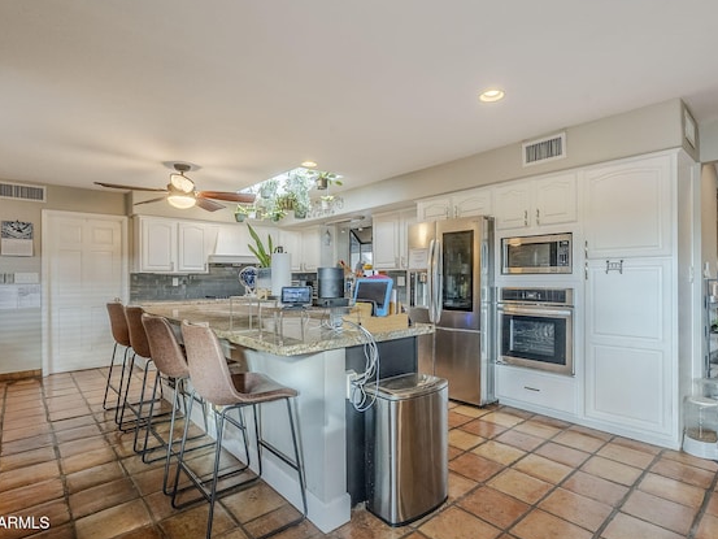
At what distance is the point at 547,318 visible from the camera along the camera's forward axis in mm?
3383

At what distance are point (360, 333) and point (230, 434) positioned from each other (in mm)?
1428

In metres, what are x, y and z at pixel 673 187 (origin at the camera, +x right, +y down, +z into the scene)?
(2.18, -0.57, 2.74)

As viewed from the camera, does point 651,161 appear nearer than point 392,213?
Yes

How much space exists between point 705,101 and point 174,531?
416cm

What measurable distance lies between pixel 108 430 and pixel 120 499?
1.23 m

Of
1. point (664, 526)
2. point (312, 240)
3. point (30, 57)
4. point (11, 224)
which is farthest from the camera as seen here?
point (312, 240)

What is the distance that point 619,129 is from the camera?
2.94 m

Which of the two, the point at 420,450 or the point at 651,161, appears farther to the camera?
the point at 651,161

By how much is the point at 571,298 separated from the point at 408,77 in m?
2.15

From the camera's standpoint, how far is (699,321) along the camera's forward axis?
10.2 feet

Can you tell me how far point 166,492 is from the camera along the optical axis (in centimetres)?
229

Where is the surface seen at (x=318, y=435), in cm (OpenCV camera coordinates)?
(-19, 80, 194)

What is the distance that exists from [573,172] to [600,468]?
2.21m

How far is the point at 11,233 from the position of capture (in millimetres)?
5035

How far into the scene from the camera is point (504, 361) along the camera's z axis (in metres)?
3.68

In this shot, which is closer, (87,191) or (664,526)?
(664,526)

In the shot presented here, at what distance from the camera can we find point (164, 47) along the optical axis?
84.3 inches

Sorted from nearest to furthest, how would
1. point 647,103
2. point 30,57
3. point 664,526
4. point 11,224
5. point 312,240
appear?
point 664,526
point 30,57
point 647,103
point 11,224
point 312,240

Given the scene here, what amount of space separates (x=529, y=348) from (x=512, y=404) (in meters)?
0.57

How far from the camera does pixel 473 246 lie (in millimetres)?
3707

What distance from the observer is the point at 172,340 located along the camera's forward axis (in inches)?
87.4

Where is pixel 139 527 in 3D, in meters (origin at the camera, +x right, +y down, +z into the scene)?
(-1.06, 1.25, 1.99)
